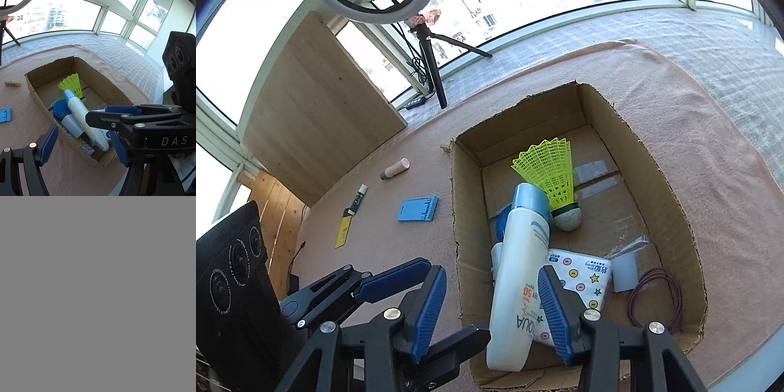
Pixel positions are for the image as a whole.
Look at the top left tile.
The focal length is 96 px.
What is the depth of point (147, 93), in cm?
41.1
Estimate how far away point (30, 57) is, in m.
0.33
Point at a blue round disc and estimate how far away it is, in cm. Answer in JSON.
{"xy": [59, 108], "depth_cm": 21.8}
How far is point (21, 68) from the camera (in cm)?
28.1
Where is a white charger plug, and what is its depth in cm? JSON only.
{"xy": [72, 125], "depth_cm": 18.1}
